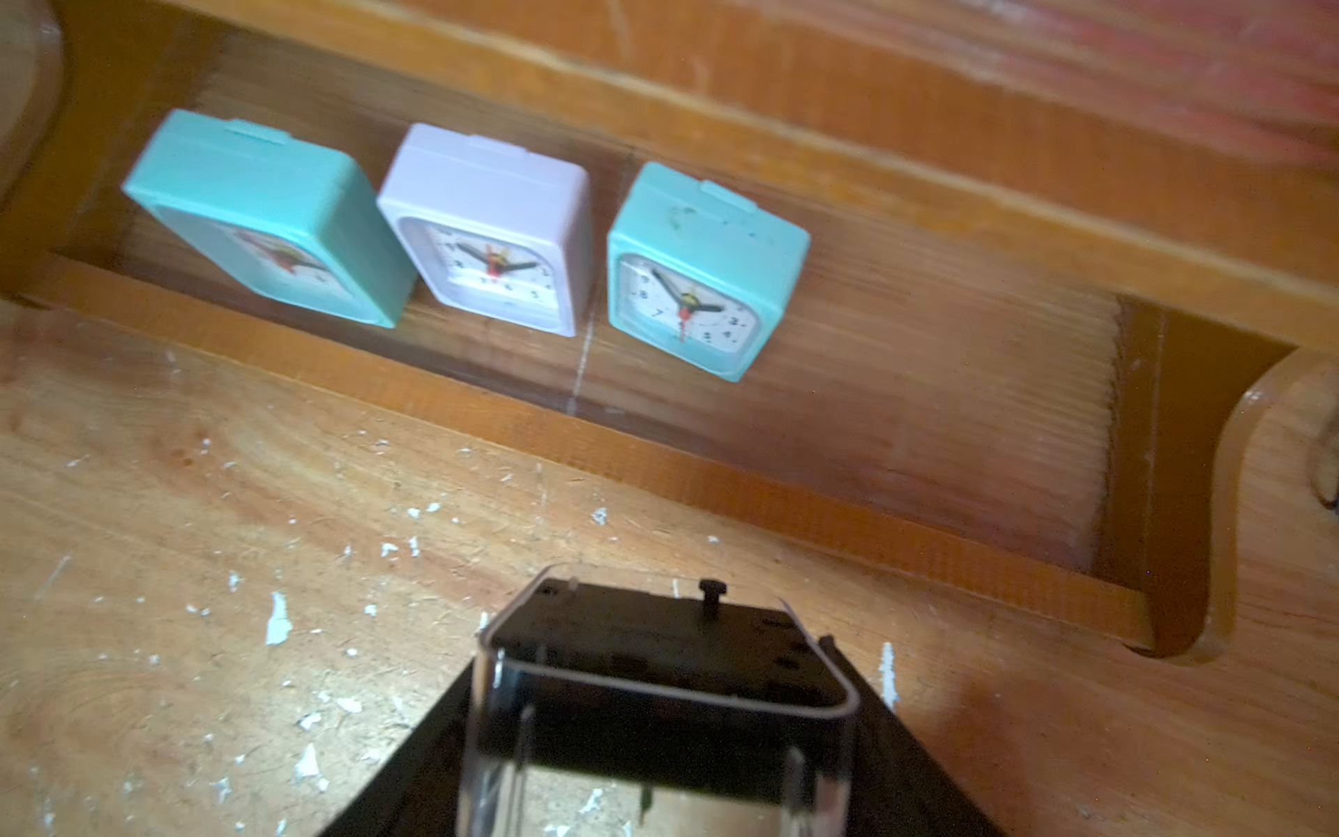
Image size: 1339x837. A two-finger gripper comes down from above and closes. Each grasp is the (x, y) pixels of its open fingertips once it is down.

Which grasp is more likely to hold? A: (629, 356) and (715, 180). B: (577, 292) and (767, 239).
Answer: A

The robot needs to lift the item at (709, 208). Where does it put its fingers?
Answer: [[646, 365], [730, 187]]

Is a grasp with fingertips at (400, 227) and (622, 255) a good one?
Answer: No

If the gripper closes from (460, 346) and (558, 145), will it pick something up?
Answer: Yes

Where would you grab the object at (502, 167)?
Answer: [[477, 348], [522, 138]]

